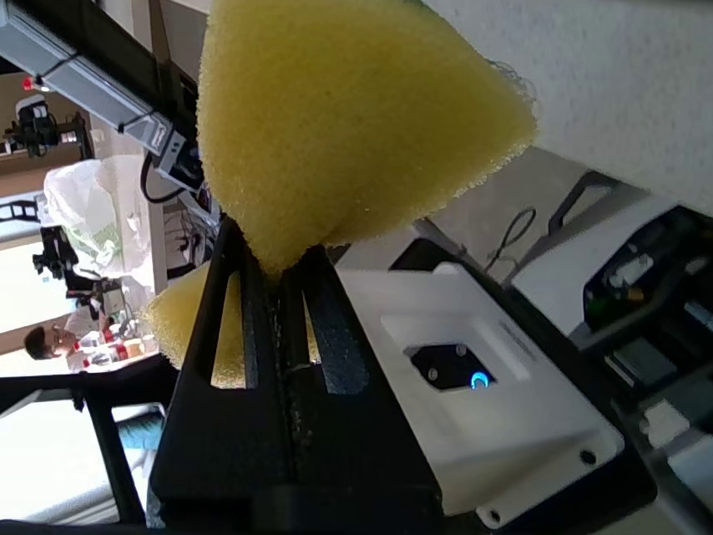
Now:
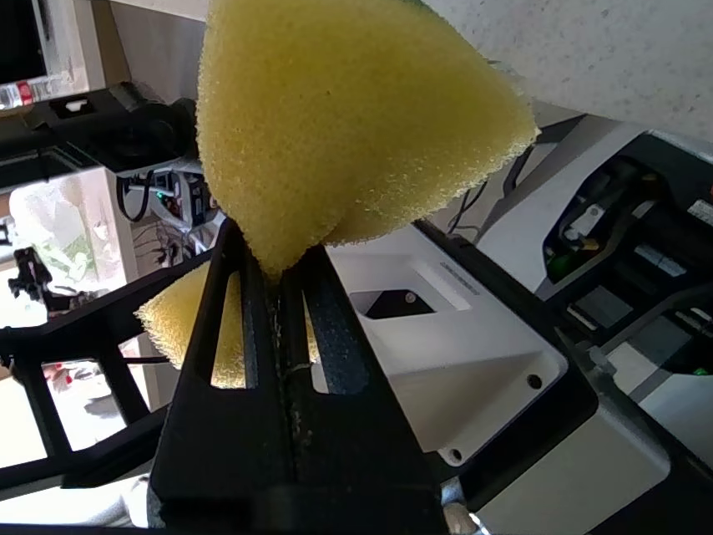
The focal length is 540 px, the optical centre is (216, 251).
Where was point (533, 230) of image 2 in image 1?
[576, 272]
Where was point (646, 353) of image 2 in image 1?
[681, 409]
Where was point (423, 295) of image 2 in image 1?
[478, 353]
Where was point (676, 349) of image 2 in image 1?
[712, 408]
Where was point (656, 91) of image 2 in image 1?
out of view
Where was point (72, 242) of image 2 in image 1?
[102, 228]
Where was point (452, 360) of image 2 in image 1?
[516, 441]
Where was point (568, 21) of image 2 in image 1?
[682, 111]
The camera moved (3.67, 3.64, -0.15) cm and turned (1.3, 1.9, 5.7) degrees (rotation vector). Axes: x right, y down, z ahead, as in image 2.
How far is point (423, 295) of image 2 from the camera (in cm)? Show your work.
Match in image 1: (478, 353)
Lens distortion: small
With the camera's turn undone = (478, 353) rotated by (-1.3, -1.9, -5.7) degrees = (466, 339)
Parallax in y = 339 - 295 = 44 px
Pixels from centre = 339 - 251 = 88 px
Depth = (focal length · move down - pixels from centre · move ahead) / parallax = (540 · 3.64 - 88 · (-0.15)) / 44 = (1965.6 - (-13.2)) / 44 = 1978.8 / 44 = 45.0 cm
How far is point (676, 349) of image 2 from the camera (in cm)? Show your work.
Match in image 1: (712, 408)
Lens distortion: too large to triangulate
Depth ≈ 96.4 cm
